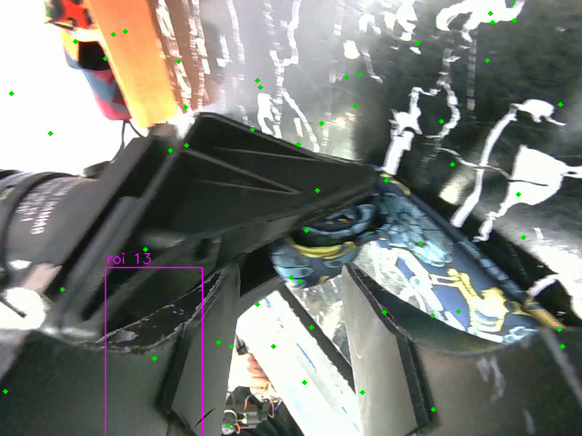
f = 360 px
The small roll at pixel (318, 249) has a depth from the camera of 15.1 centimetres.
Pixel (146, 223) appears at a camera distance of 12.1 centimetres.
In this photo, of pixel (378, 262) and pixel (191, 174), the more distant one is pixel (378, 262).
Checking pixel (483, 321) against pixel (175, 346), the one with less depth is pixel (175, 346).
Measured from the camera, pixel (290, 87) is 18.6 centimetres away.
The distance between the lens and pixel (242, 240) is 13.2 centimetres.
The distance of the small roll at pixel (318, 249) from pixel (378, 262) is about 5.6 centimetres.
